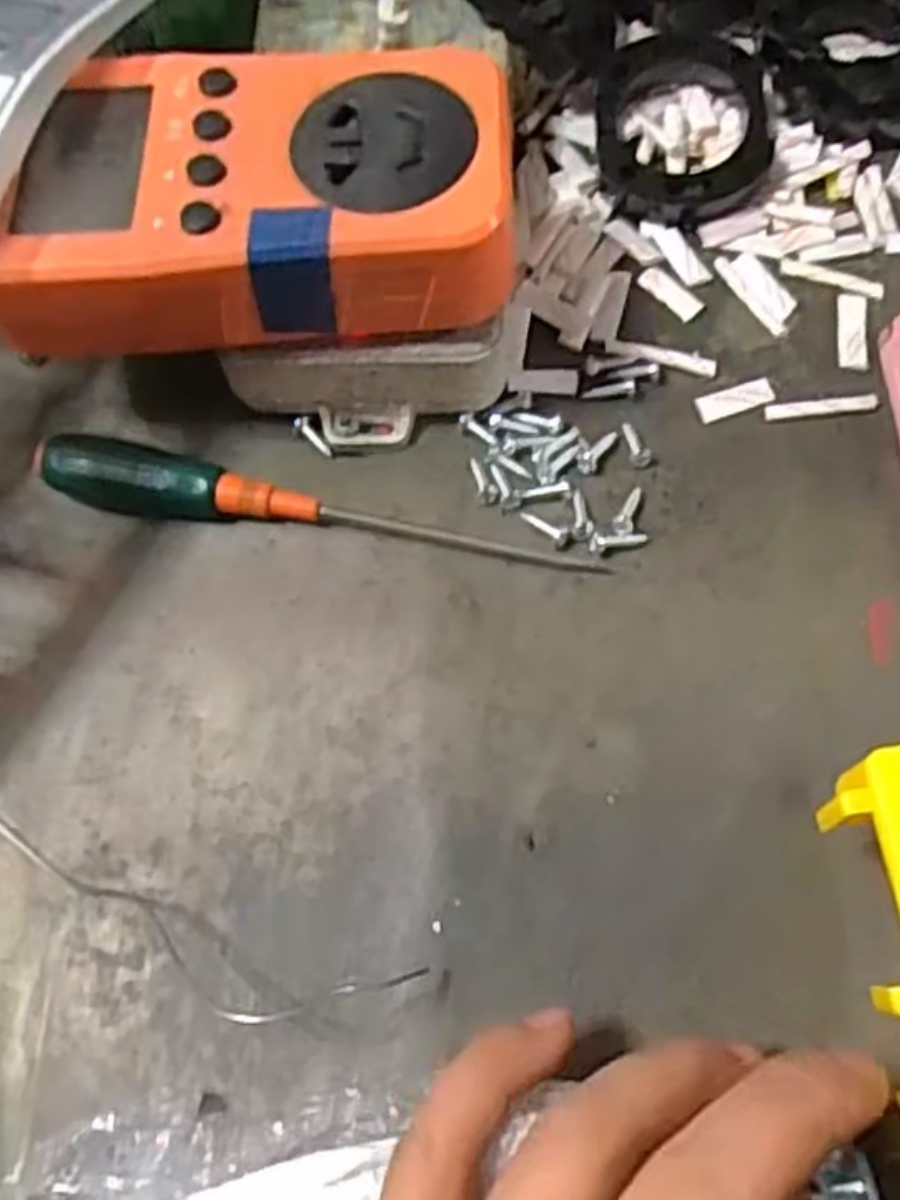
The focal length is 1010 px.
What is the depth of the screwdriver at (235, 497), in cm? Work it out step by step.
Opposite edges: (39, 450), (608, 573)
Physical size across the line of sight ≈ 15.0 cm
Size in pixels = √((608 − 39)² + (573 − 450)²) = 582 px
Distance from the camera = focal length × physical size ÷ size in pixels = 1010 × 15.0 ÷ 582 = 26.0 cm
